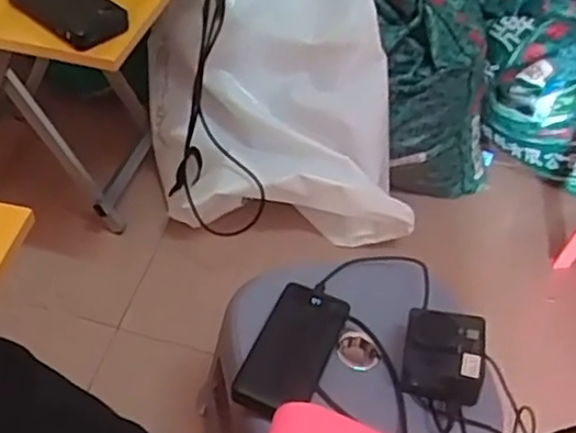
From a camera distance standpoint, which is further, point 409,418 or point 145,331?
point 145,331

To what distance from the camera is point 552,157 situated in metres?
1.251

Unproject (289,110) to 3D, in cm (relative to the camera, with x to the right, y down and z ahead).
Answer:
(-0.5, -17.4, 116.1)

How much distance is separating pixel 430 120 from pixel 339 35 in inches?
8.72

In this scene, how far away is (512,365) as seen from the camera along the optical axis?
120.8 centimetres

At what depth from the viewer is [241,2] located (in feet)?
3.483

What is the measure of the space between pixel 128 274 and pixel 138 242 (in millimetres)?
68

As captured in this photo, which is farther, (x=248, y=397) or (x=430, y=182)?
(x=430, y=182)

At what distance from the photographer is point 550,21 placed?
117.1cm

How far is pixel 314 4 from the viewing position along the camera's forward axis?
104.8 centimetres

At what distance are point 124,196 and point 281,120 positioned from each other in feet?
0.993

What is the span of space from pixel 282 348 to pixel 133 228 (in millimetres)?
573

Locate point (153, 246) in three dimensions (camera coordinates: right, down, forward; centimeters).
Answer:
(-24.1, 5.4, 118.3)

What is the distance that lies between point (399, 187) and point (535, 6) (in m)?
0.348

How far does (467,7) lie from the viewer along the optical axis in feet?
3.858

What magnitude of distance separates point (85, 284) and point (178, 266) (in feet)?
0.540

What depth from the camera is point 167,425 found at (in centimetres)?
107.7

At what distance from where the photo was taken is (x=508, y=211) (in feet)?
4.216

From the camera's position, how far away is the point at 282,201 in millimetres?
1156

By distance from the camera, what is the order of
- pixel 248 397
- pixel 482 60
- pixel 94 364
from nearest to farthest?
pixel 248 397 → pixel 94 364 → pixel 482 60

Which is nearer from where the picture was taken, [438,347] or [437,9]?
[438,347]

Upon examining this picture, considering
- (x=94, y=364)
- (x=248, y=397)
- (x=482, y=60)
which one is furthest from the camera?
(x=482, y=60)

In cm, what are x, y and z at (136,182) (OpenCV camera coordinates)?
(-27.6, -6.0, 120.7)
